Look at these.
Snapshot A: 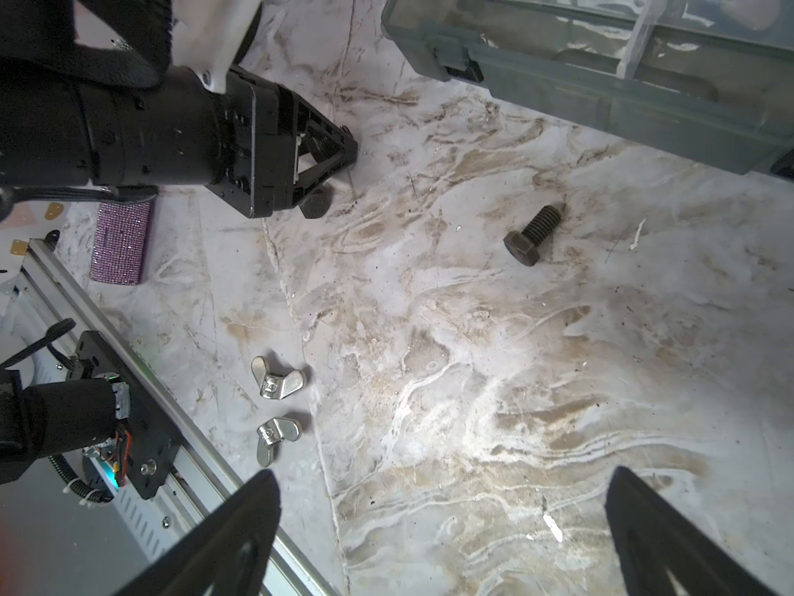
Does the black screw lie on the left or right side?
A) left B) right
B

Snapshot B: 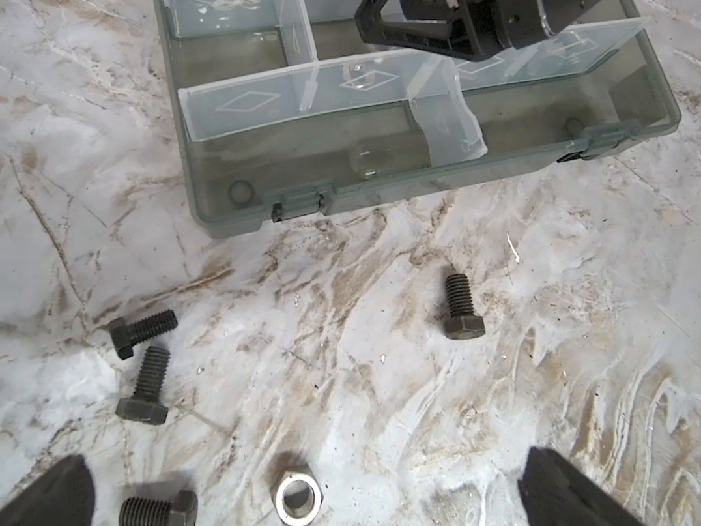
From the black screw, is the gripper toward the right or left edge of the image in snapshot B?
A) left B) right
B

